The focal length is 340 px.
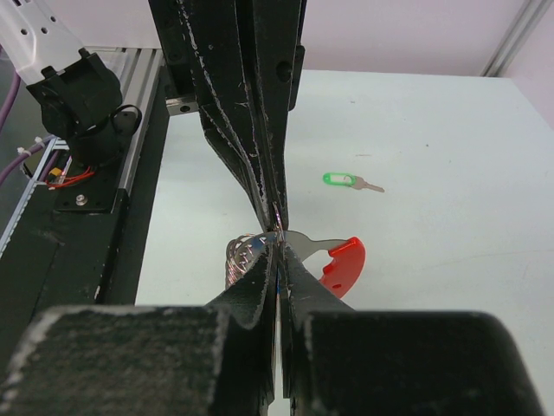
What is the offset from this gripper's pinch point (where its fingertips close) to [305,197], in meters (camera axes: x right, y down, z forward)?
(0.036, -0.035, 0.335)

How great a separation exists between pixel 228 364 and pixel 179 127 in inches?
21.95

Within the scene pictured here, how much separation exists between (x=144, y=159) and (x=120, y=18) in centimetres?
32.0

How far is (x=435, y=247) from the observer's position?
0.453m

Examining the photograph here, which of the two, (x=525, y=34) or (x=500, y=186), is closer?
(x=500, y=186)

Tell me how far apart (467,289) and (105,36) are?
759mm

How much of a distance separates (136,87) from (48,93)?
254mm

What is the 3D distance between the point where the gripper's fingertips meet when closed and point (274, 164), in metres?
0.043

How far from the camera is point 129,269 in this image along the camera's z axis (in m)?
0.403

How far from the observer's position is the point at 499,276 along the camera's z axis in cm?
43.3

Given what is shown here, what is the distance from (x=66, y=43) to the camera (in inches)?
14.42

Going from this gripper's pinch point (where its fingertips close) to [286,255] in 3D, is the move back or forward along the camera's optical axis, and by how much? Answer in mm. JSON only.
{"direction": "back", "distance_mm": 26}

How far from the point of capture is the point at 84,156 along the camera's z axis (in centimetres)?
44.8

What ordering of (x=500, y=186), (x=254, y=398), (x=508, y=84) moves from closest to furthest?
(x=254, y=398)
(x=500, y=186)
(x=508, y=84)

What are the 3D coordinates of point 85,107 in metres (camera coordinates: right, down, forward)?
(-0.227, -0.119, 0.388)

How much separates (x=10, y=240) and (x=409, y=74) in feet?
2.401

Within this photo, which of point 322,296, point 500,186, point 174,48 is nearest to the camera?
point 322,296

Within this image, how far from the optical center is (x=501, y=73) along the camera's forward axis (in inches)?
28.70

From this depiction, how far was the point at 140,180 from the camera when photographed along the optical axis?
19.26 inches

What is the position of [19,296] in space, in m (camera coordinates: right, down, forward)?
(-0.285, 0.094, 0.365)

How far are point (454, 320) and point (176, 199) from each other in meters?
0.462

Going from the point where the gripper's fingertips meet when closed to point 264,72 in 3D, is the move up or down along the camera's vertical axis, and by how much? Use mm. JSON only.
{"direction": "up", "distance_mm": 77}

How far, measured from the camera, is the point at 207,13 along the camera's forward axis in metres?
0.133

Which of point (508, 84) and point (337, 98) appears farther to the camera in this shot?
point (508, 84)

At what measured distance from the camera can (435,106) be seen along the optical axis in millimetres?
639

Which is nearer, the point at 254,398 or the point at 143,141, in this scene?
the point at 254,398

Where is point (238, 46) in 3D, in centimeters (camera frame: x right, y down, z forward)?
(-1.8, -6.9, 14.3)
